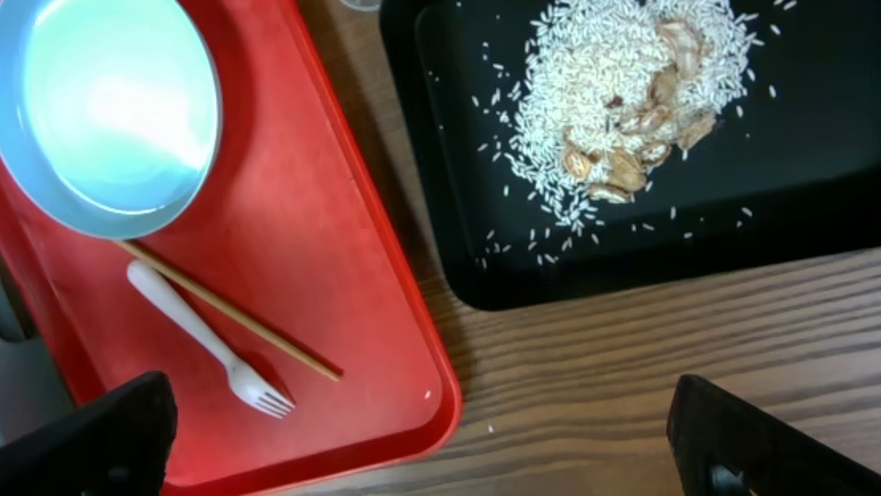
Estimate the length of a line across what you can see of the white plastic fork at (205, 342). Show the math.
Physical size ~ 15.4 cm
Endpoints: (129, 267), (281, 416)
Size in the image = sqrt((281 - 129)**2 + (416 - 267)**2) = 213 px
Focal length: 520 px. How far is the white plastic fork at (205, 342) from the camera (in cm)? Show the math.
Distance from the camera = focal length * physical size / size in the image = 520 * 15.4 / 213 = 37.6 cm
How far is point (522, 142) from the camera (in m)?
0.300
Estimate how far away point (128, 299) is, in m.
0.386
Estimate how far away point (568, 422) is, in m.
0.327
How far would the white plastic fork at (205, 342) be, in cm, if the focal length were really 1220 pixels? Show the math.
Distance from the camera = focal length * physical size / size in the image = 1220 * 15.4 / 213 = 88.2 cm
